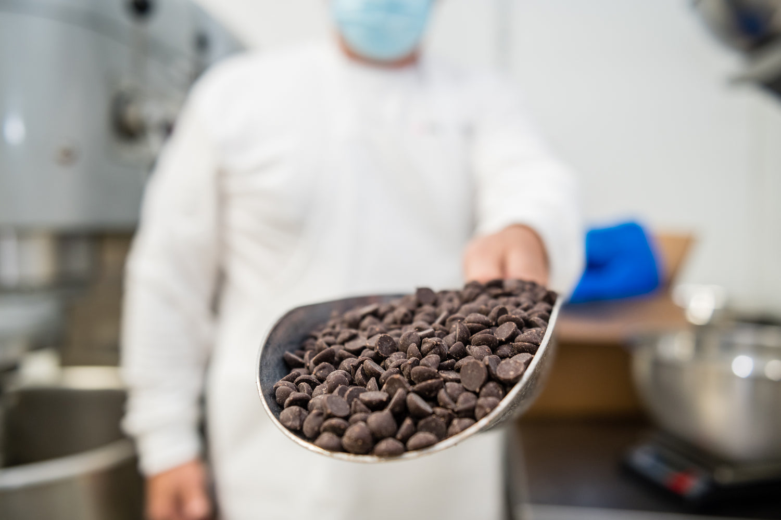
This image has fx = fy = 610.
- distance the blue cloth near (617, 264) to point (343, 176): 0.629 m.
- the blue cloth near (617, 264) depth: 1.186 m.
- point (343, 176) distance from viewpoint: 0.832 m.
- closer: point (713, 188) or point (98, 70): Point (98, 70).
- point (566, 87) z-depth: 1.605 m.
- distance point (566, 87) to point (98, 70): 1.175 m.
